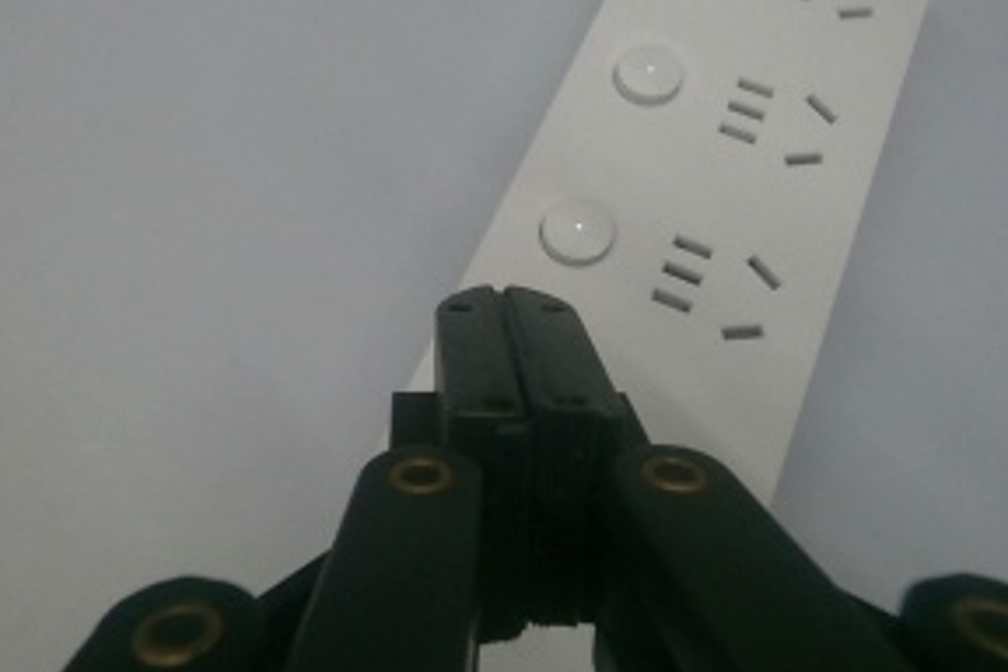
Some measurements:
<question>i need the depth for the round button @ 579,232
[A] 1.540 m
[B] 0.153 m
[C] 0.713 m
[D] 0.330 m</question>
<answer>[B] 0.153 m</answer>
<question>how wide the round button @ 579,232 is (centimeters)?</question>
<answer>1.5 cm</answer>
